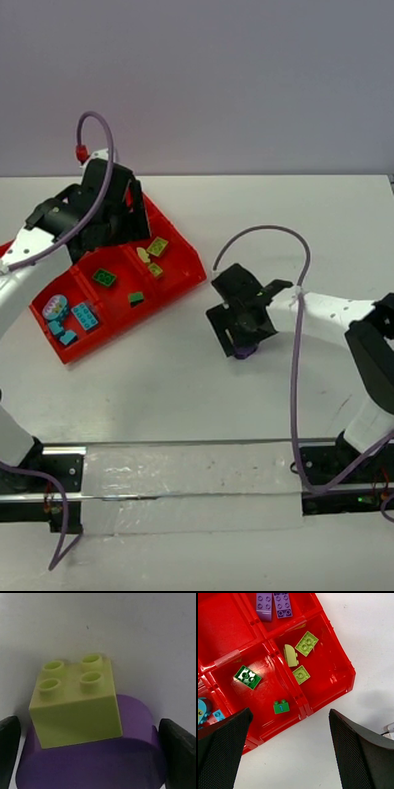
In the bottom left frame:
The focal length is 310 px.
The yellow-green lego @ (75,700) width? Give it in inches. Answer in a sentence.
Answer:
The real width of the yellow-green lego @ (75,700) is roughly 1.2 in.
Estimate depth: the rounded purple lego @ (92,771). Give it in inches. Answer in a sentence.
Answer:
The rounded purple lego @ (92,771) sits 4.9 in from the camera.
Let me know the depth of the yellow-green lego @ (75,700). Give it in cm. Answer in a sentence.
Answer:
Looking through the camera, the yellow-green lego @ (75,700) is about 11.0 cm away.
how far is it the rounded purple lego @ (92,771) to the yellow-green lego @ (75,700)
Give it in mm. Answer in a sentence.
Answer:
The rounded purple lego @ (92,771) and the yellow-green lego @ (75,700) are 33 mm apart.
